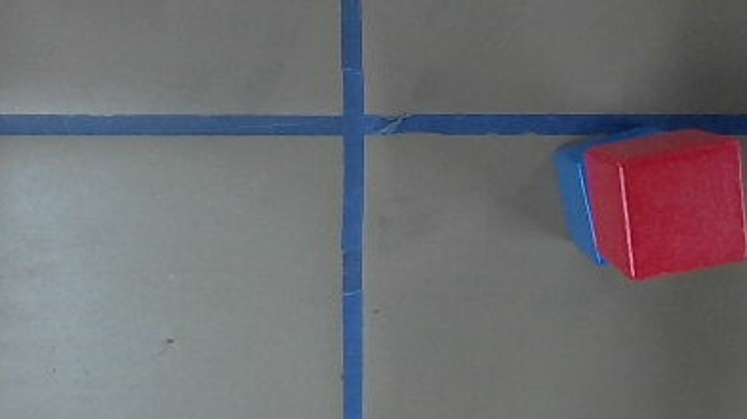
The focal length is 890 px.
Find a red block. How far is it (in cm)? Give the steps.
Pixel: (669, 212)
Edge pixels: (592, 215), (741, 192)
Apparent span = sqrt((741 - 592)^2 + (215 - 192)^2) = 151 px
Real span: about 6.0 cm
Distance = focal length * real span / apparent span = 890 * 6.0 / 151 = 35.4 cm
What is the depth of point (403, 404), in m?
0.465
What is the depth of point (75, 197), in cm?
43.4
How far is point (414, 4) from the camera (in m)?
0.418
